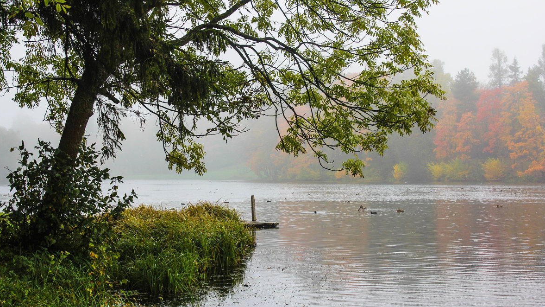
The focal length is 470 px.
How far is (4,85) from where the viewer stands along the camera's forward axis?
1308 cm

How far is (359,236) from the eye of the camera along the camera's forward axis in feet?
61.3

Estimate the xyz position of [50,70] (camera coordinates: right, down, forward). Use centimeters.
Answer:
(-680, -255, 1454)

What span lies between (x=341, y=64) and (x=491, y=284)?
5.98 metres

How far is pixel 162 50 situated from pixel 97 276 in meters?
4.00

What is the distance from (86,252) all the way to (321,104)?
5.58m

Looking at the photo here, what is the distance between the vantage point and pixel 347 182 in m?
77.8

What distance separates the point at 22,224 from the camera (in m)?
8.08

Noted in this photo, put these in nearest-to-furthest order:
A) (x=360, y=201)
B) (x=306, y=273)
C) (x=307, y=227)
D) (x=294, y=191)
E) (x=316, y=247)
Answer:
(x=306, y=273), (x=316, y=247), (x=307, y=227), (x=360, y=201), (x=294, y=191)

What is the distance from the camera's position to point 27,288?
6768 millimetres

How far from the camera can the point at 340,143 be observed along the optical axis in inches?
395

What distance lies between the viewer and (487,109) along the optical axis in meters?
67.2

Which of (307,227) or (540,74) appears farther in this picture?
(540,74)

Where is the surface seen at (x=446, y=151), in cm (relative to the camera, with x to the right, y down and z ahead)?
(2600, -24, 7106)

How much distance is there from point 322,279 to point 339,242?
603cm

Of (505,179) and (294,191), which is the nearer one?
(294,191)

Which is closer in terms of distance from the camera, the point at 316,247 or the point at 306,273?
the point at 306,273

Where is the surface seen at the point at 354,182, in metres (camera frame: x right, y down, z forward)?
(13.05, 4.61, 75.52)

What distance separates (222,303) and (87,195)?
10.9ft

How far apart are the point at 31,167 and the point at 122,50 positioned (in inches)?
98.8

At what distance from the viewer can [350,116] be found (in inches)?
412

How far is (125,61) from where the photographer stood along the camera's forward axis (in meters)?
8.15

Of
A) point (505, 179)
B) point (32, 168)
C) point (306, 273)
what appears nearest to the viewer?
point (32, 168)
